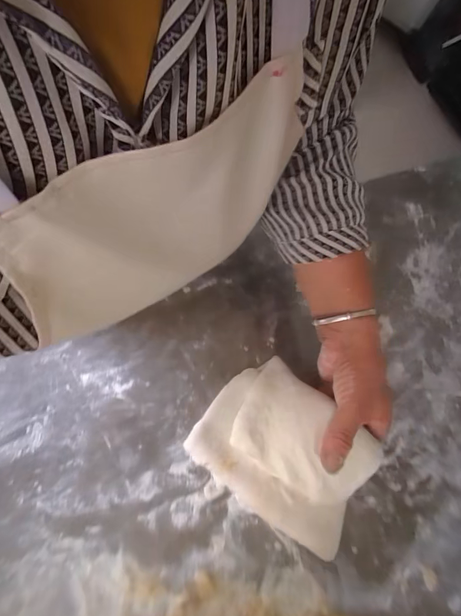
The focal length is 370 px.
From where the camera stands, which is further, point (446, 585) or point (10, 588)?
point (446, 585)

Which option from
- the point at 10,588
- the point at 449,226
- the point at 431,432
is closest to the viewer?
the point at 10,588

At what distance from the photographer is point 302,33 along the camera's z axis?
0.202 meters

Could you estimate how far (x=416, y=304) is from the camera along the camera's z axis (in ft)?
1.704

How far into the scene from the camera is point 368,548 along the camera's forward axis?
1.231 feet

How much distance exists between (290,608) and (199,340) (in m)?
0.272

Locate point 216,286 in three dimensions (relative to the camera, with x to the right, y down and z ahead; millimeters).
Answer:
(-18, -28, 464)

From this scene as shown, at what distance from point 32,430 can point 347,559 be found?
0.342 meters

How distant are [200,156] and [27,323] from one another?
150 millimetres

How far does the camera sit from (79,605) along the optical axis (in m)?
0.312

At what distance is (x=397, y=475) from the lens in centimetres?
41.3

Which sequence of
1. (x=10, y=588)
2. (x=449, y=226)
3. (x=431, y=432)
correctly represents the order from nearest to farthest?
(x=10, y=588)
(x=431, y=432)
(x=449, y=226)

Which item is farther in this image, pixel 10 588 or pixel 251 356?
pixel 251 356

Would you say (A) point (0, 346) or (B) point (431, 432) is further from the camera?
(B) point (431, 432)

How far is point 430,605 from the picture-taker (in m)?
0.362

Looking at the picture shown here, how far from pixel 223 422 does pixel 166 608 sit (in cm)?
16.4

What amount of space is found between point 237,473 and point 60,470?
6.70 inches

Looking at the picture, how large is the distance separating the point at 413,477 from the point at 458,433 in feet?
0.287

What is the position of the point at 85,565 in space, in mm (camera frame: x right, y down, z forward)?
(-129, 228, 324)

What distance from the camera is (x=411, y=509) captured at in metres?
0.402

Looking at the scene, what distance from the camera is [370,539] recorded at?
1.244 ft

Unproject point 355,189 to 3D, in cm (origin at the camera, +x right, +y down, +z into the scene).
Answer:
(12.3, -11.7, 36.1)

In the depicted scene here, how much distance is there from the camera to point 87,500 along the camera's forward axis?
13.55 inches
